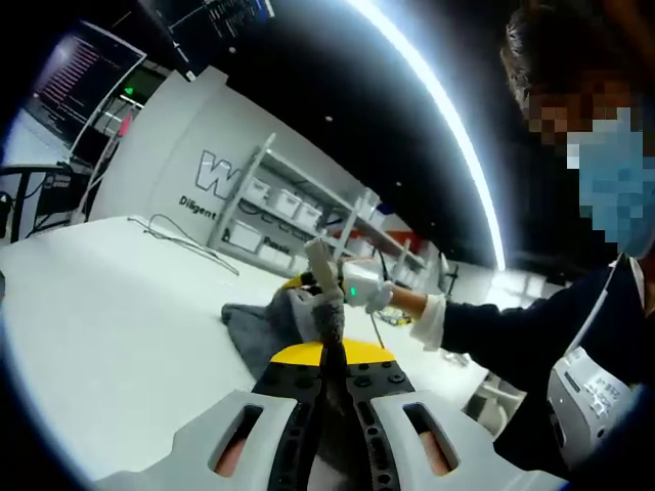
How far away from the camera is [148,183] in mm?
1743

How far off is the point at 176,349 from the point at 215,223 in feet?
8.918

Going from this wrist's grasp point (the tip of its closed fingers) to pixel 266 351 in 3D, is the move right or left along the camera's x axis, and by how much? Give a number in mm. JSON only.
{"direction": "left", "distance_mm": 92}

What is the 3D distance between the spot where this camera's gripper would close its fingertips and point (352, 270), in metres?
0.213

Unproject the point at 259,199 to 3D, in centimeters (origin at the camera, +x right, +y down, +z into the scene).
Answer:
(-82.8, -52.2, 237.5)

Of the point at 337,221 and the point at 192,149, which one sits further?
the point at 337,221

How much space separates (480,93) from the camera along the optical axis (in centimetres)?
137.7

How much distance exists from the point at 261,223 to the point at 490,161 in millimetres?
3262

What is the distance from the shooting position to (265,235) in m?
2.981

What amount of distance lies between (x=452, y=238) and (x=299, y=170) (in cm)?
400.9

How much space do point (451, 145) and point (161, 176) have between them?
3.629m

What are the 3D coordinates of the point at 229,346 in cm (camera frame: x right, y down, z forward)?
(-15.2, 15.1, 27.5)

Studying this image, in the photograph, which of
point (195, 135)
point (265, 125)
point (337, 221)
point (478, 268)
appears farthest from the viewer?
point (478, 268)

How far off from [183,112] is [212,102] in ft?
1.537

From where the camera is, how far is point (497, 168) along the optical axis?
2159 millimetres

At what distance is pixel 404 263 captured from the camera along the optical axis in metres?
4.801

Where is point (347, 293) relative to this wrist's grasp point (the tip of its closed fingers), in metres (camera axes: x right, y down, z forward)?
(0.027, 0.022, 0.202)

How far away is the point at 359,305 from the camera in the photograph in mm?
333

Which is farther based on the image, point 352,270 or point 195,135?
point 195,135

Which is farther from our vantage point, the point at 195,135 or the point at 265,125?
the point at 265,125

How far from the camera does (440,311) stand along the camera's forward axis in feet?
1.194

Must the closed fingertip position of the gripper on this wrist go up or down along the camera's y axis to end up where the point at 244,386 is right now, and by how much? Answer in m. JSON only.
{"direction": "down", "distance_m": 0.115}

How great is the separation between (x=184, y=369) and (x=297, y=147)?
3.337 m

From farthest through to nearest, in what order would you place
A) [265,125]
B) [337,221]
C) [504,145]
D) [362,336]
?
[337,221] → [265,125] → [504,145] → [362,336]

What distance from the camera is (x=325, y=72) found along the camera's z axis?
1845 mm

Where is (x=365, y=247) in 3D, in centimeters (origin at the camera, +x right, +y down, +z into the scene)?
(54.1, 2.7, 337.6)

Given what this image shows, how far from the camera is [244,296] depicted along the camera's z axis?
568mm
